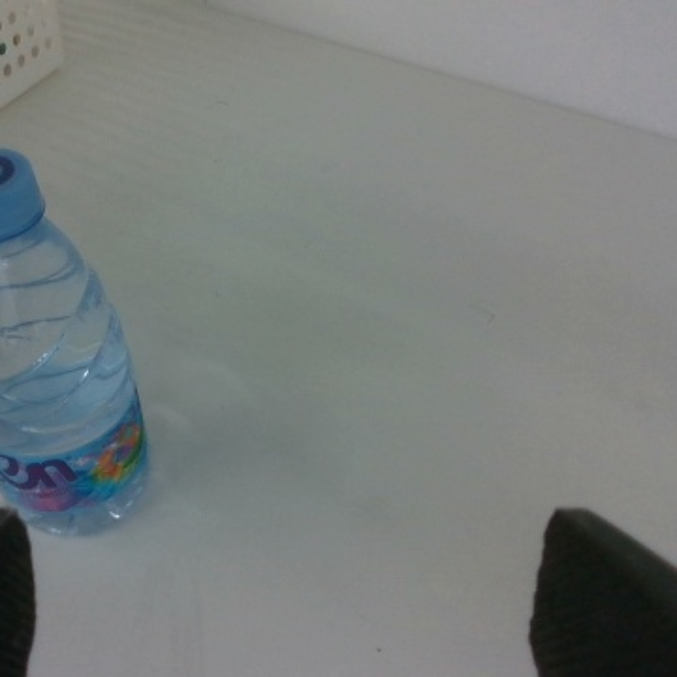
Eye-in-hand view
In the left-right direction, the bottle is displaced from the claw by 7.6 cm to the left.
Ignoring sideways offset, the bottle is ahead of the fingertips along the approach axis by 16.8 cm.
